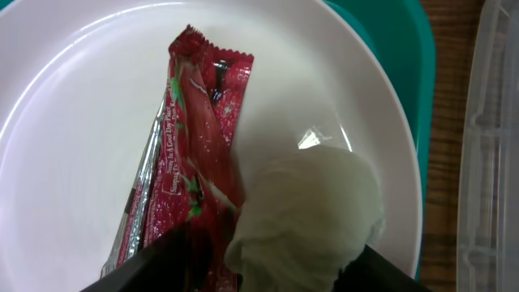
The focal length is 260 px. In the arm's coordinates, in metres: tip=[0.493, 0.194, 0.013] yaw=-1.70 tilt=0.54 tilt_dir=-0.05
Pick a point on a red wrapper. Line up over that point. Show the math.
Red wrapper: at (195, 195)
Where the gripper would land: (256, 241)
Gap right in the picture ≈ -0.021 m
Gap up in the picture ≈ 0.017 m
Picture right, in the arm's axes = (cos(yaw), sin(yaw)) = (cos(-1.70), sin(-1.70)) = (-0.129, -0.992)
Picture up, in the arm's axes = (-sin(yaw), cos(yaw)) = (0.992, -0.129)
Move = gap right × picture right + gap up × picture up = -0.021 × (-0.129, -0.992) + 0.017 × (0.992, -0.129) = (0.020, 0.019) m
Goal = tip + move = (0.493, 0.194) + (0.020, 0.019) = (0.513, 0.213) m
Length of the move = √(0.020² + 0.019²) = 0.028 m
Already lined up (within 0.02 m)? 0.028 ≥ 0.02, so no
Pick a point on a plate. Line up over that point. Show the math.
Plate: at (83, 55)
Where the gripper would land: (256, 241)
Gap right in the picture ≈ -0.076 m
Gap up in the picture ≈ 0.074 m
Picture right, in the arm's axes = (cos(yaw), sin(yaw)) = (cos(-1.70), sin(-1.70)) = (-0.129, -0.992)
Picture up, in the arm's axes = (-sin(yaw), cos(yaw)) = (0.992, -0.129)
Move = gap right × picture right + gap up × picture up = -0.076 × (-0.129, -0.992) + 0.074 × (0.992, -0.129) = (0.083, 0.066) m
Goal = tip + move = (0.493, 0.194) + (0.083, 0.066) = (0.576, 0.260) m
Length of the move = √(0.083² + 0.066²) = 0.106 m
Already lined up (within 0.02 m)? 0.106 ≥ 0.02, so no
